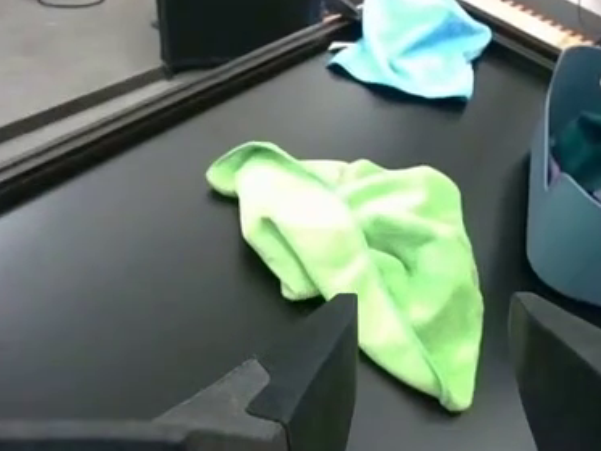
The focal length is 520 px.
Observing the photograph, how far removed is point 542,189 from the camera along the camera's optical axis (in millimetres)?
432

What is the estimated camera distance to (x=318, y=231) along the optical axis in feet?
1.329

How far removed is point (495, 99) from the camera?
63.8 cm

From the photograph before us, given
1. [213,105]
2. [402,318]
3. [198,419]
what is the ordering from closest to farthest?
1. [198,419]
2. [402,318]
3. [213,105]

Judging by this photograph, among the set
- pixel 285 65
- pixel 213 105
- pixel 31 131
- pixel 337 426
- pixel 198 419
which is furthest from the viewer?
pixel 31 131

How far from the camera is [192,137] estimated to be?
20.87 inches

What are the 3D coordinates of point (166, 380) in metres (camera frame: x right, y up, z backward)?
(-0.087, -0.103, -0.365)

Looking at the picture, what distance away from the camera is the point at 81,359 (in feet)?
1.218

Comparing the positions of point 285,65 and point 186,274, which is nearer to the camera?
point 186,274

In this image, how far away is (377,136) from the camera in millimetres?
562

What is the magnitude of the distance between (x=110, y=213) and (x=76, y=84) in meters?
1.688

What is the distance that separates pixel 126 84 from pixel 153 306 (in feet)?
5.760

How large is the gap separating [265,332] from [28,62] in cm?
197.3

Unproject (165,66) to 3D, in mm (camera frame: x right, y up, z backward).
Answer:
(-493, 592, -2042)

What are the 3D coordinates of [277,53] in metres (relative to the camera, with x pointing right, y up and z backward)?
(-0.025, 0.203, -0.628)

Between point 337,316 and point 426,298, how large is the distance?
1.043 ft

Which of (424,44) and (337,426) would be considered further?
(424,44)

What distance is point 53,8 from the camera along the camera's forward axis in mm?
2270

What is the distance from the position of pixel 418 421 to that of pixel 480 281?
14.5cm

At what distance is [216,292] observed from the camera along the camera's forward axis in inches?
16.31

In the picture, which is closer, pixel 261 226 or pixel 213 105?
pixel 261 226

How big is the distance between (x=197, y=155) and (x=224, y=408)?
0.466 m

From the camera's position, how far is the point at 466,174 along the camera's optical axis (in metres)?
0.535
